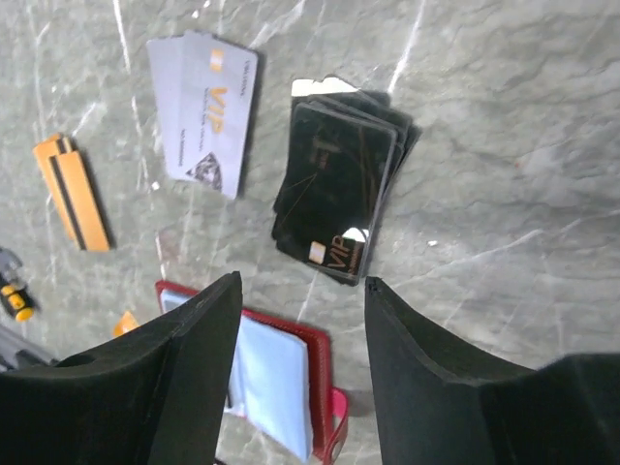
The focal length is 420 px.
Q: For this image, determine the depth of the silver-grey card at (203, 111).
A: The z-distance from the camera to the silver-grey card at (203, 111) is 0.247m.
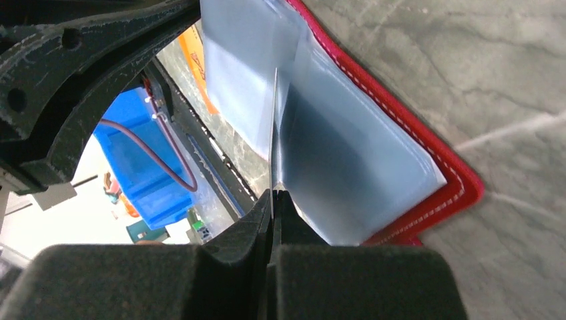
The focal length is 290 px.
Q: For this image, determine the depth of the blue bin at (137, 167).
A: The z-distance from the camera to the blue bin at (137, 167) is 0.549m.
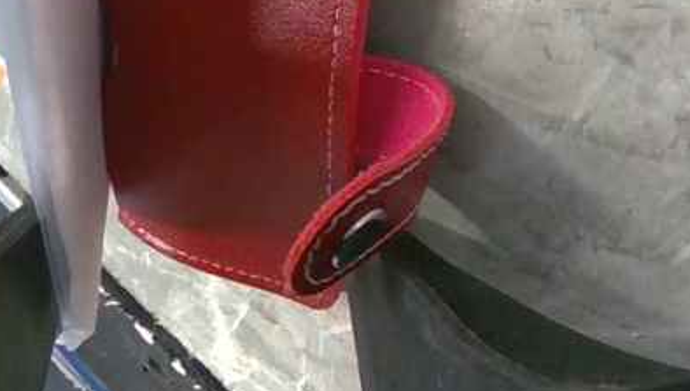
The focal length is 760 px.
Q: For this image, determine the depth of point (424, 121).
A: The z-distance from the camera to point (424, 121) is 0.119m.
